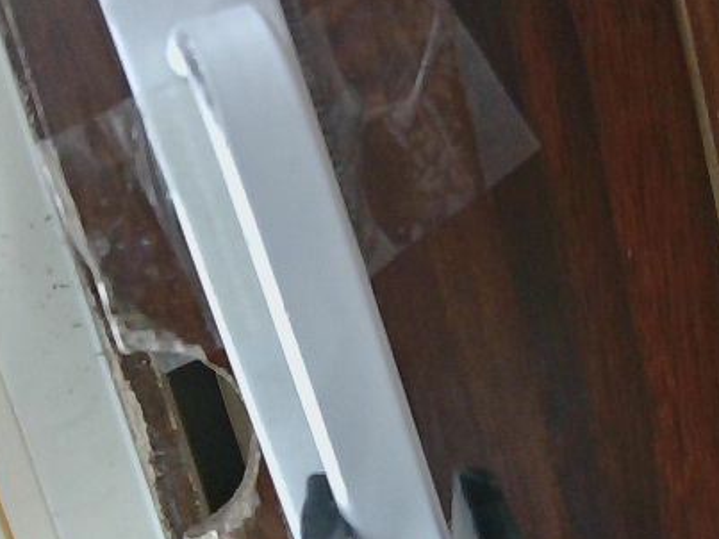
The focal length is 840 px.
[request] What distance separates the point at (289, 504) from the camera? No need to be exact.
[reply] ~7 inches.
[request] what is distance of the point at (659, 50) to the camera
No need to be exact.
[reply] ~10 inches.
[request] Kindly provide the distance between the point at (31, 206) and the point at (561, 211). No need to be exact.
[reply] ~6 inches.
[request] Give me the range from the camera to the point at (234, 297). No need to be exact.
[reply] ~6 inches.
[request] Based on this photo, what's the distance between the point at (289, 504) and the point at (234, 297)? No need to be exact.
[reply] ~2 inches.
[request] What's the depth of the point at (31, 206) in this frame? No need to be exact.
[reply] ~9 inches.
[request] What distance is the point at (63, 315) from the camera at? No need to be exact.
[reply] ~10 inches.
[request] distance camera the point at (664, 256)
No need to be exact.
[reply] ~10 inches.
